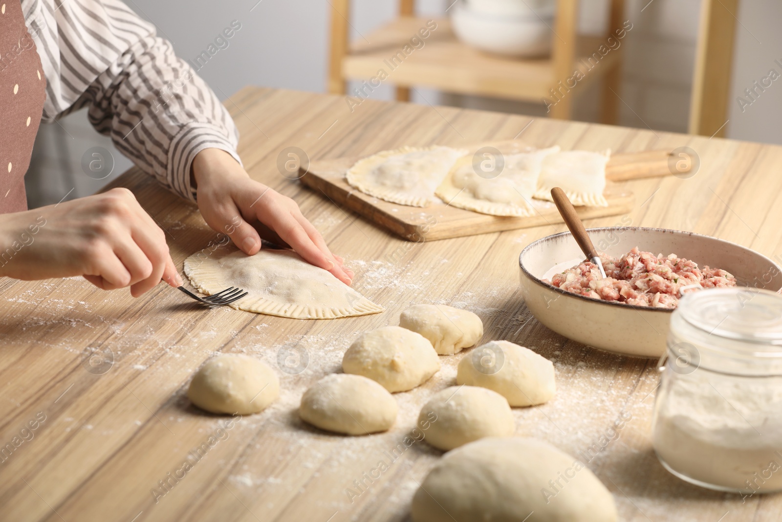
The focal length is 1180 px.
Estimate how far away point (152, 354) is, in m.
0.93
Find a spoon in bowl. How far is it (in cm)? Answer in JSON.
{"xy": [576, 227], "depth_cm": 100.8}
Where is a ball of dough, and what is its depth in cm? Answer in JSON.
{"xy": [509, 373], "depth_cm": 88.1}
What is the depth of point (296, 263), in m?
1.06
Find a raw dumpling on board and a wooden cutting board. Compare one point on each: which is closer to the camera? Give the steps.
Raw dumpling on board: pixel (277, 285), depth ≈ 102.5 cm
Wooden cutting board: pixel (470, 220), depth ≈ 114.8 cm
Compare the depths: 102.5 < 114.8
Closer to the camera: raw dumpling on board
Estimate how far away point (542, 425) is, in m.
0.86
